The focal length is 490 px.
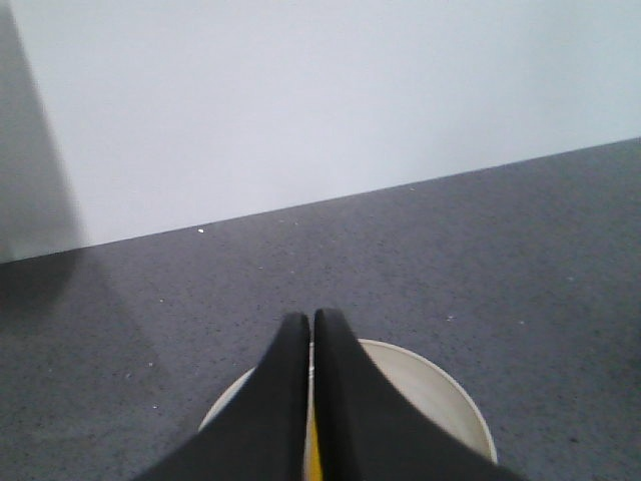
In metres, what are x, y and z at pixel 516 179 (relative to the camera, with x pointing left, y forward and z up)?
(-0.269, 0.632, 0.053)

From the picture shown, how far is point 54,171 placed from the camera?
0.607 m

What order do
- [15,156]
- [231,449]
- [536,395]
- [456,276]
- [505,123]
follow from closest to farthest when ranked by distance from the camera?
[231,449]
[536,395]
[456,276]
[15,156]
[505,123]

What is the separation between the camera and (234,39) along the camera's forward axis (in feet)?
1.836

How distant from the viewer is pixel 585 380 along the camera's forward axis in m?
0.367

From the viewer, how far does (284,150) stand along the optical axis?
63.4 cm

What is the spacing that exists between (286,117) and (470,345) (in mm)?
346

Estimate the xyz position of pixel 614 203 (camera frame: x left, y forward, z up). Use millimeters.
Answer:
(-346, 555, 19)

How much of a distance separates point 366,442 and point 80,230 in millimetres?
668

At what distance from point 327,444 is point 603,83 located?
2.315ft

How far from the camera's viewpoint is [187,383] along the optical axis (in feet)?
1.391

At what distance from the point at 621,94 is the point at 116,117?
2.101 ft

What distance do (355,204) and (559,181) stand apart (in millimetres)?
253

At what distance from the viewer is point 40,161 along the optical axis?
1.957ft

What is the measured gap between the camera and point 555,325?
417mm

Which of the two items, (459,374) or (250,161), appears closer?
(459,374)

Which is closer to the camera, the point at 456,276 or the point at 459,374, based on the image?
the point at 459,374

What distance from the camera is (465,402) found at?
1.133 ft

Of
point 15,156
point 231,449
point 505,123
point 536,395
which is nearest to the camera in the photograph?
point 231,449

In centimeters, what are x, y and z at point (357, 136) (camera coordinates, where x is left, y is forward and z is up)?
(-6.5, 63.6, 10.9)

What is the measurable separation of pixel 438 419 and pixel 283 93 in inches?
15.86

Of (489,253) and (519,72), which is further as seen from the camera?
(519,72)

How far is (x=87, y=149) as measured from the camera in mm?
597
